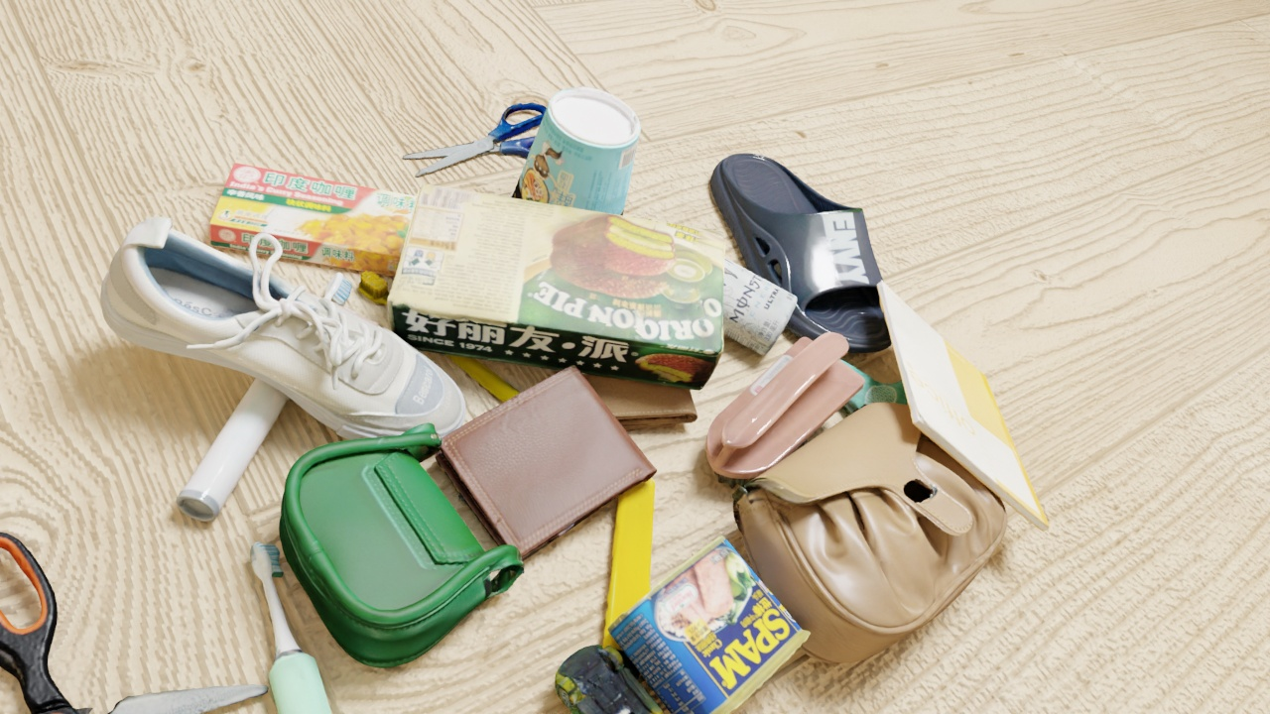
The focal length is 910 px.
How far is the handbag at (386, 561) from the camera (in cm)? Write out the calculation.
Edges: (308, 451), (438, 643)
Real span across the line of sight ≈ 14.1 cm
Apparent span = √((438 − 308)² + (643 − 451)²) = 232 px
Depth = focal length × real span ÷ apparent span = 910 × 14.1 ÷ 232 = 55.3 cm
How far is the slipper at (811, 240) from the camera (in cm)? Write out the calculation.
Edges: (763, 156), (861, 352)
Real span across the line of sight ≈ 20.4 cm
Apparent span = √((861 − 763)² + (352 − 156)²) = 219 px
Depth = focal length × real span ÷ apparent span = 910 × 20.4 ÷ 219 = 84.8 cm
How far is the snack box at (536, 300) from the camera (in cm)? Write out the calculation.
Edges: (399, 264), (723, 311)
Real span across the line of sight ≈ 24.7 cm
Apparent span = √((723 − 399)² + (311 − 264)²) = 327 px
Depth = focal length × real span ÷ apparent span = 910 × 24.7 ÷ 327 = 68.7 cm
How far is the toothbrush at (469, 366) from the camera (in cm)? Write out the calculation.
Edges: (361, 276), (514, 396)
Real span across the line of sight ≈ 14.8 cm
Apparent span = √((514 − 361)² + (396 − 276)²) = 194 px
Depth = focal length × real span ÷ apparent span = 910 × 14.8 ÷ 194 = 69.4 cm
